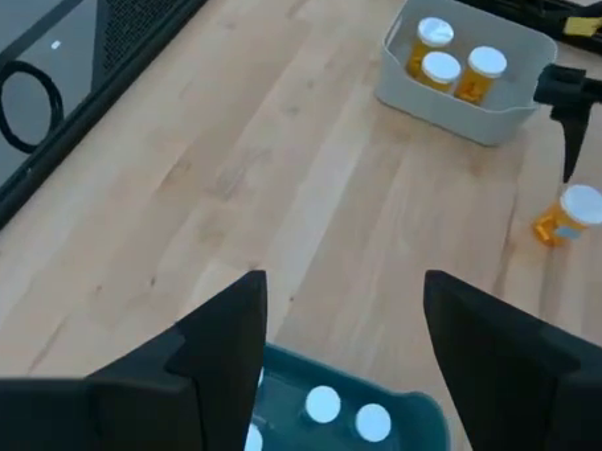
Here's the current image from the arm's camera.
Q1. distance gripper fingertips→the round white cap at (584, 201)?
A1. about 421 mm

